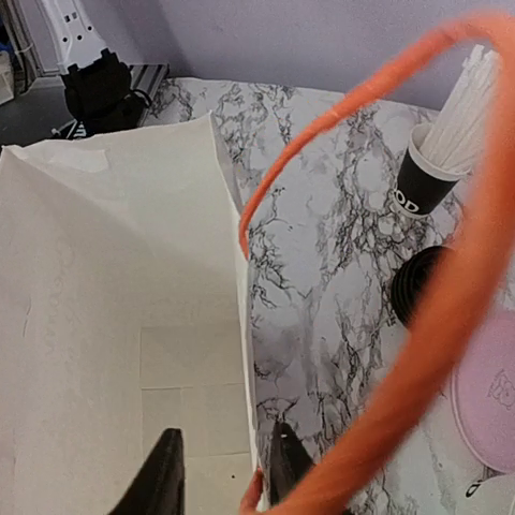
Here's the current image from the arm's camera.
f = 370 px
> Quick one: fingertip distance to the pink plate located at column 509, row 383?
43.5 centimeters.
